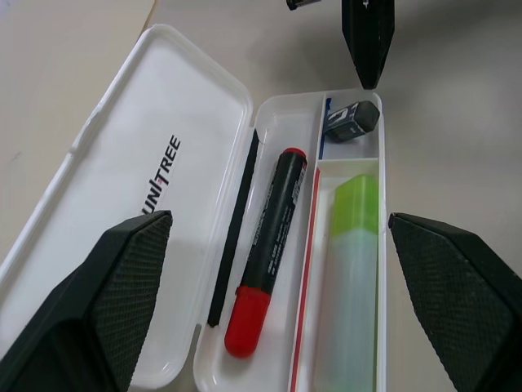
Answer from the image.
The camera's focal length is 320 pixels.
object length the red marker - 4.4 inches
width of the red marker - 0.6 inches
